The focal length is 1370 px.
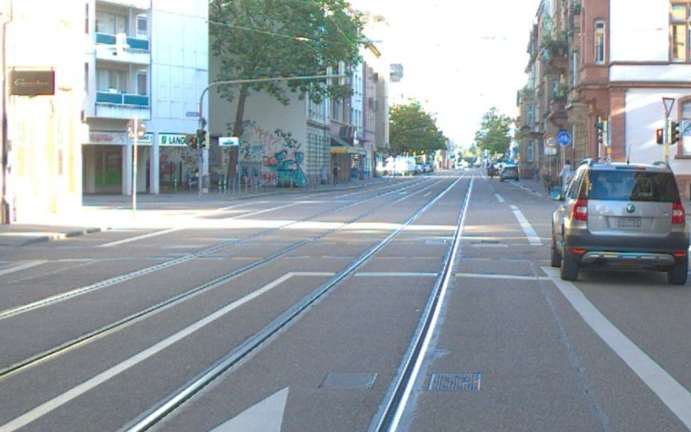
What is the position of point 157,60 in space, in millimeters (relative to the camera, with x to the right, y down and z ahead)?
(-10027, -8006, 75735)

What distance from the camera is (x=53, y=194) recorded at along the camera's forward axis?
130 feet

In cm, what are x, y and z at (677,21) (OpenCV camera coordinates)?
(1535, -862, 6212)

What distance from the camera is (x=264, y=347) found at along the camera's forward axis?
11208 mm

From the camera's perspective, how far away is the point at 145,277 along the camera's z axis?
1855 cm

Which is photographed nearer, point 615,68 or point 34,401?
point 34,401

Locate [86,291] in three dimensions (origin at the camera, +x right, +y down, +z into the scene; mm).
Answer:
(-2976, 832, 16508)

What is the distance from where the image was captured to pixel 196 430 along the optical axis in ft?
25.1

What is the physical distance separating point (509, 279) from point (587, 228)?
128 cm

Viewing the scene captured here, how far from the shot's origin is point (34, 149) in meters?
38.1

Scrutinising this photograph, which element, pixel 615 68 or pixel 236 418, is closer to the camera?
pixel 236 418

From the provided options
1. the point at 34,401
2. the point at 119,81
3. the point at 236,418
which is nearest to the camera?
the point at 236,418

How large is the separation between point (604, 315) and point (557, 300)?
67.4 inches

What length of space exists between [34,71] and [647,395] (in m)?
28.5

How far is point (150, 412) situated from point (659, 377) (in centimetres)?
371

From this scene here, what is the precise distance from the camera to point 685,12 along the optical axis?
56.8 meters

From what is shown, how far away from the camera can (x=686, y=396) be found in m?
8.89

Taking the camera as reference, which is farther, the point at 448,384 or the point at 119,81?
the point at 119,81

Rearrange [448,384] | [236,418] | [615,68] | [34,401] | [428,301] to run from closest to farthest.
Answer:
1. [236,418]
2. [34,401]
3. [448,384]
4. [428,301]
5. [615,68]

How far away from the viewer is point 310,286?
17101 millimetres

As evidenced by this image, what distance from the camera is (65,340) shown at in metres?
11.7

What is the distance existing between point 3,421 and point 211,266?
1313 cm

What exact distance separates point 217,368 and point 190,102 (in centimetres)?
6906
